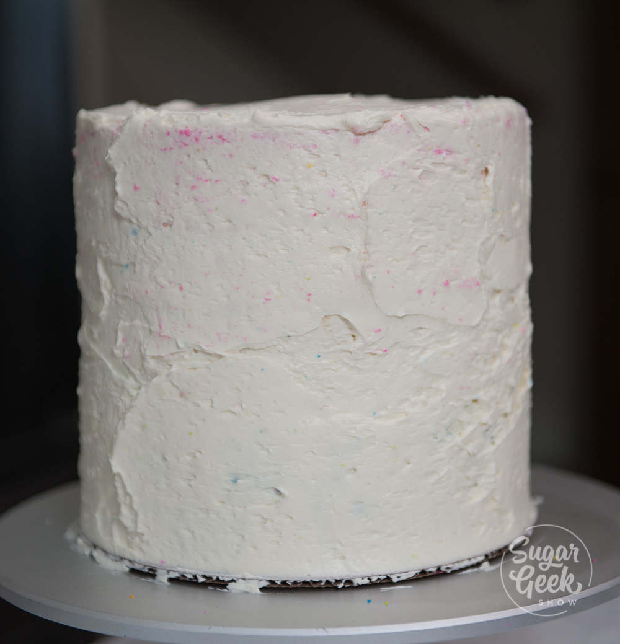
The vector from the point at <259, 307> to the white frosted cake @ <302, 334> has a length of 1.7 cm.
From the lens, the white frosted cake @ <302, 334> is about 47.8 cm away.
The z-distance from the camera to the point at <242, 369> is 48.3 cm.
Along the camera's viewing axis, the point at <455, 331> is 49.4 cm out.
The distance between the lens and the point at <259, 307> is 47.9 cm.
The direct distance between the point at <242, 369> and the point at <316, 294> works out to 3.6 cm.
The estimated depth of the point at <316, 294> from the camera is 47.7 cm.
